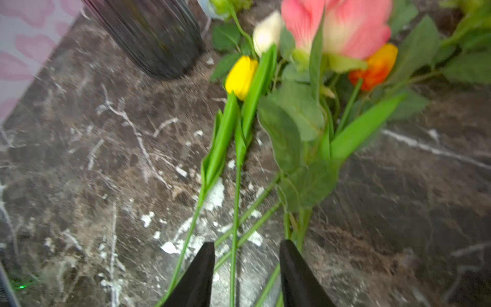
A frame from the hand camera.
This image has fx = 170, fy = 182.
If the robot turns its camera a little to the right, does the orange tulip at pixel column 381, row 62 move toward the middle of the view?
yes

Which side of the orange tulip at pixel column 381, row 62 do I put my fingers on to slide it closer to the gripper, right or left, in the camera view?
right

